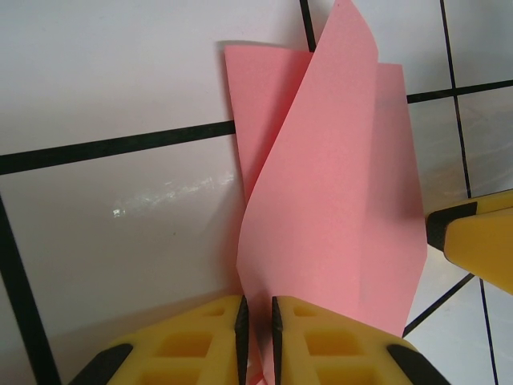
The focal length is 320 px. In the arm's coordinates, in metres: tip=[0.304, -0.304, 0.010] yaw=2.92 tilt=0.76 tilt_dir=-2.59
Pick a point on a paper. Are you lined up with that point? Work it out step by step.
Paper: at (337, 193)
Where the gripper would land if lowered vertically: (258, 309)
Offset right in the picture: about 0.035 m
Offset up in the picture: about 0.035 m
Picture right, in the arm's axes = (cos(yaw), sin(yaw)) = (cos(2.92), sin(2.92)) = (-0.976, 0.220)
Picture up, in the arm's axes = (-sin(yaw), cos(yaw)) = (-0.220, -0.976)
Move = offset right * picture right + offset up * picture up = 0.035 * (-0.976, 0.220) + 0.035 * (-0.220, -0.976) = (-0.042, -0.026) m
Target = tip + move = (0.304, -0.304) + (-0.042, -0.026) = (0.262, -0.330) m
Distance to move = sqrt((-0.042)^2 + (-0.026)^2) = 0.049 m
Lined up (within 0.02 m)? 0.049 >= 0.02, so no
